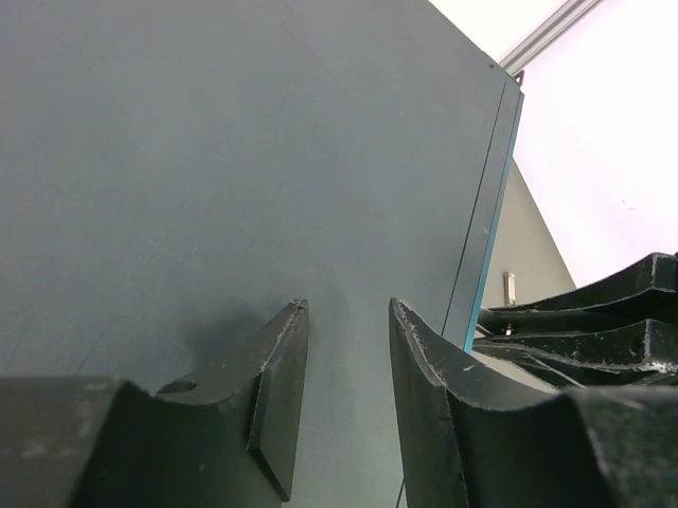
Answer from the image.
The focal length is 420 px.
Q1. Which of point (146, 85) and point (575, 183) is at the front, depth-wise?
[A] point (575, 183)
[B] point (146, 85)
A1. [B] point (146, 85)

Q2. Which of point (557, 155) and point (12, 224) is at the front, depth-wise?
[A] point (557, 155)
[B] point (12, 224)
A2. [B] point (12, 224)

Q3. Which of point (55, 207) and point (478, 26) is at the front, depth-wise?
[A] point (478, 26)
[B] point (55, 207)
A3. [B] point (55, 207)

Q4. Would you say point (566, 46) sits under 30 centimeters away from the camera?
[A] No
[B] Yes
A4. [A] No

